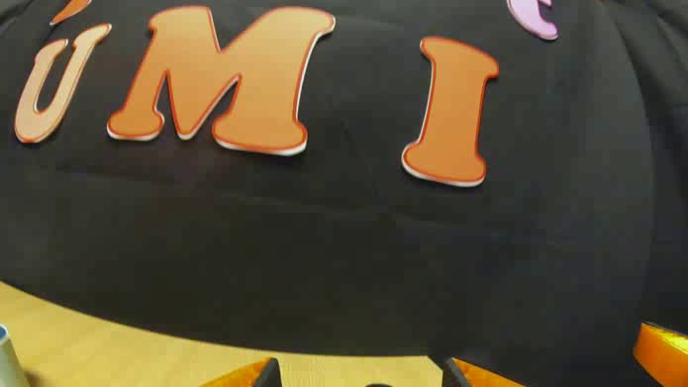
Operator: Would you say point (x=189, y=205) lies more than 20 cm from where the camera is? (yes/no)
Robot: yes
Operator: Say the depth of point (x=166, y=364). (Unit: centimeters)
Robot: approximately 41.3 cm
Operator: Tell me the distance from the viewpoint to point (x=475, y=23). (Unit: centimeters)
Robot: approximately 56.4 cm
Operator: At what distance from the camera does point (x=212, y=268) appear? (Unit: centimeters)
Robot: approximately 51.8 cm
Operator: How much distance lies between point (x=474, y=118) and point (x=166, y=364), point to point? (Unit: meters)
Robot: approximately 0.758 m
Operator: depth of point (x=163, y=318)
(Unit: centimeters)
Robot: approximately 50.5 cm
